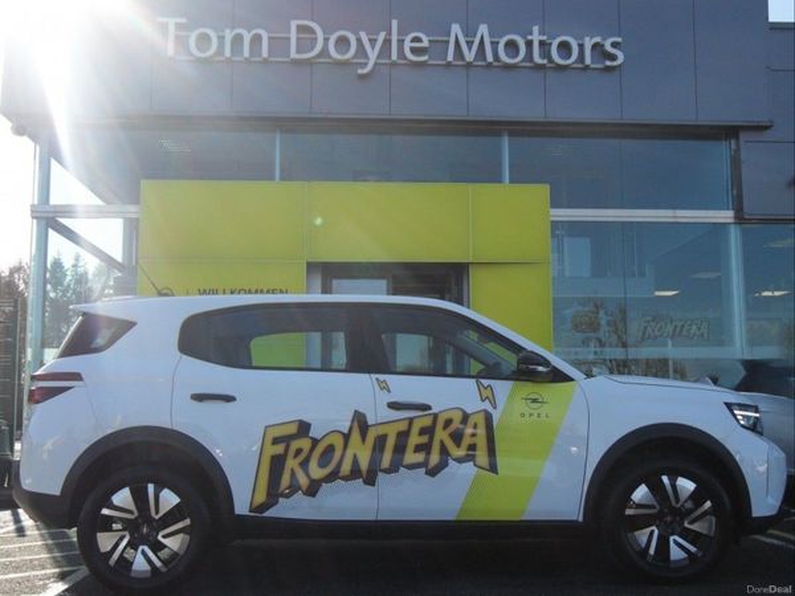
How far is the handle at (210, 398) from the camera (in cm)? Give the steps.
Edges: (190, 397), (236, 398)
Actual size ≈ 23.3 cm
Size in pixels = √((236 − 190)² + (398 − 397)²) = 46 px
Focal length ≈ 640 px
Depth = focal length × actual size ÷ size in pixels = 640 × 23.3 ÷ 46 = 324.2 cm
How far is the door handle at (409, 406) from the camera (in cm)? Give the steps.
Edges: (386, 405), (432, 407)
Actual size ≈ 23.3 cm
Size in pixels = √((432 − 386)² + (407 − 405)²) = 46 px
Depth = focal length × actual size ÷ size in pixels = 640 × 23.3 ÷ 46 = 324.2 cm
